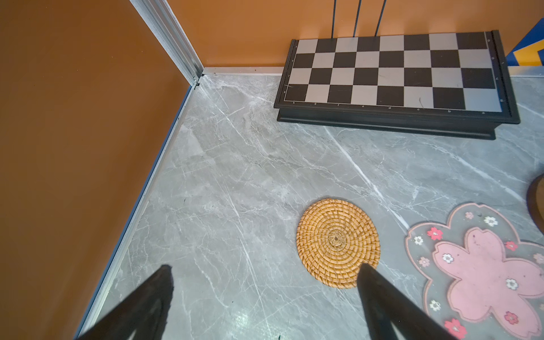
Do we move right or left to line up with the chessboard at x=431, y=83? right
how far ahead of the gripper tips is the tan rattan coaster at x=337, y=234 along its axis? approx. 13.3 centimetres
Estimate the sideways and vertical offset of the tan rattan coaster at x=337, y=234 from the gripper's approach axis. right by 10.2 centimetres / down by 10.8 centimetres
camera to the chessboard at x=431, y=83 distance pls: approx. 27.9 centimetres
